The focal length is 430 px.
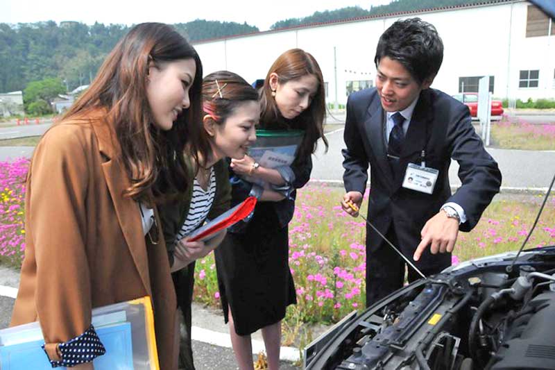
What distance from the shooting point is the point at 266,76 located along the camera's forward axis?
224 centimetres

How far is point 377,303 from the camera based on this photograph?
5.64 feet

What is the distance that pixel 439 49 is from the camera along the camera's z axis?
202 centimetres

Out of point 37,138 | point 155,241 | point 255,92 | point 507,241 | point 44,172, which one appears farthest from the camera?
point 37,138

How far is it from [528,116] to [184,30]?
2478 centimetres

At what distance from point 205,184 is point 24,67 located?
53.1 ft

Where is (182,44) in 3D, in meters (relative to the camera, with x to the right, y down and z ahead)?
(-0.30, -0.45, 1.37)

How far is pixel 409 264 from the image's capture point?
2219 millimetres

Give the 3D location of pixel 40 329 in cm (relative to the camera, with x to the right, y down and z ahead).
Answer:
(-66, 40, 120)

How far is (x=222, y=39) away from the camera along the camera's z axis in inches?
1618

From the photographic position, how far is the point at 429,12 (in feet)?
97.9

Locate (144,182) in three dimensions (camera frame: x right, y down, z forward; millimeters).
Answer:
(-389, -6, 1258)

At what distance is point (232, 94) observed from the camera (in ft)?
6.16

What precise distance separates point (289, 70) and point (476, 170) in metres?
1.00

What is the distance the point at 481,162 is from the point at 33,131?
2203cm

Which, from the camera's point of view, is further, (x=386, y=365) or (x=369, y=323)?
(x=369, y=323)

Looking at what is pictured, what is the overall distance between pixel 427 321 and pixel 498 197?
16.9 ft

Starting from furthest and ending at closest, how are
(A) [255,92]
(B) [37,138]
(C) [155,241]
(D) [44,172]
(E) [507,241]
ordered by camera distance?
(B) [37,138], (E) [507,241], (A) [255,92], (C) [155,241], (D) [44,172]

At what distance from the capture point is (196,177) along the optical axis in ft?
5.92

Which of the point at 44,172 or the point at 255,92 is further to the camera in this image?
the point at 255,92

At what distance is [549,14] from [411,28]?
616 mm

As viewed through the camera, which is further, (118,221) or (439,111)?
(439,111)

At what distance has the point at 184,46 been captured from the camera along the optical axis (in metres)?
1.38
